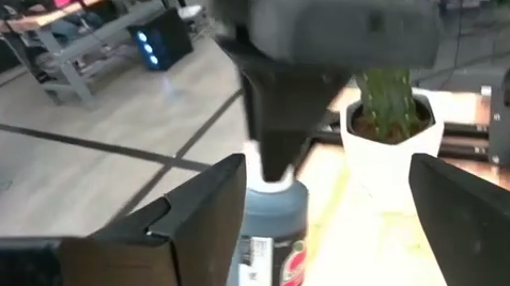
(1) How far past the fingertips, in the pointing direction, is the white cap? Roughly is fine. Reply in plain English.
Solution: To be level with the white cap, the gripper must still advance 7 cm.
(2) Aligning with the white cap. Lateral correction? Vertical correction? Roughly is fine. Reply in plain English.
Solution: For a straight-on approach to the white cap, shift the end effector 4 cm to the left and 5 cm down.
